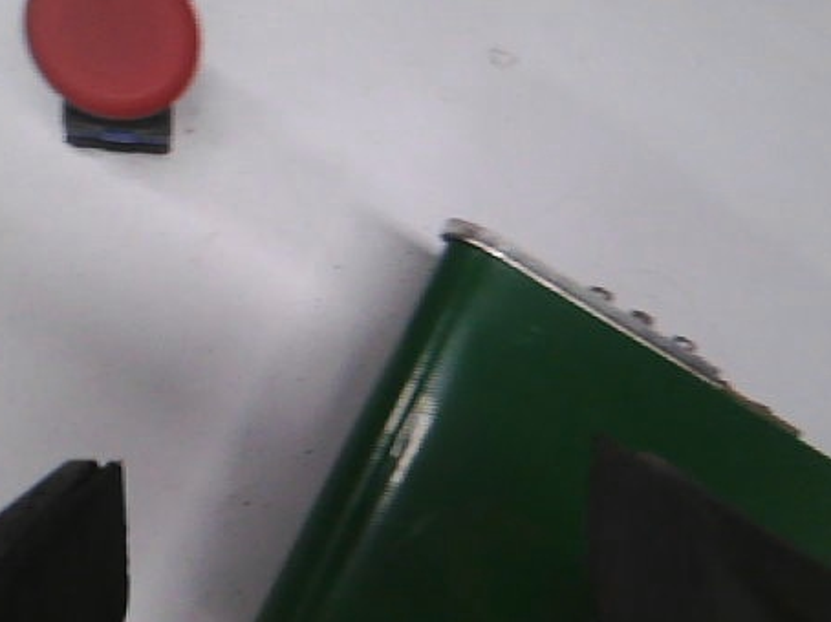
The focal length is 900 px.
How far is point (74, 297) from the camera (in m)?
0.273
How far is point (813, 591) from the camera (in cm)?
8.0
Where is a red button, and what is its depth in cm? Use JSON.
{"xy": [112, 33], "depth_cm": 20.2}
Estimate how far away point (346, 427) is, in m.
0.293
